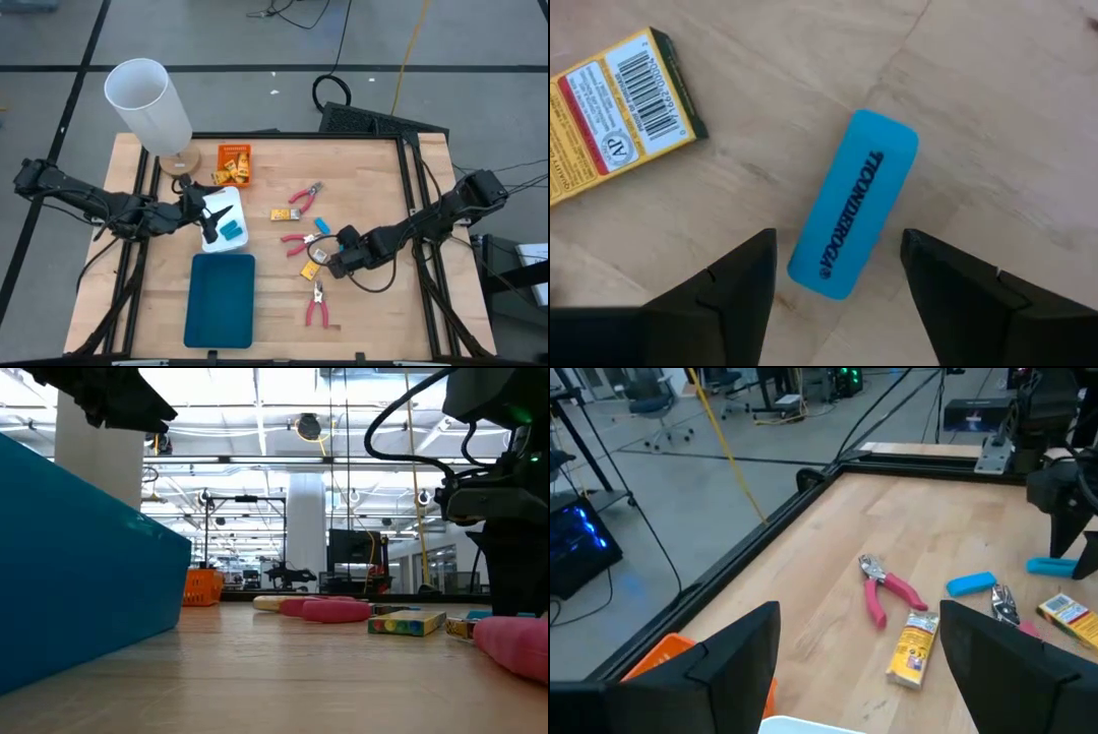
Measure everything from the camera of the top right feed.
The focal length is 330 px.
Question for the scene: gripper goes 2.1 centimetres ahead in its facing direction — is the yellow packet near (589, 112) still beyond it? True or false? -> False
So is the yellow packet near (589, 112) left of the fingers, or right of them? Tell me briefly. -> With respect to the fingers, the yellow packet near (589, 112) is located on the left.
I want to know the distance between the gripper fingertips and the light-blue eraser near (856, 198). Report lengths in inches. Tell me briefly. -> The light-blue eraser near (856, 198) lies roughly 0.7 inches from the fingertips.
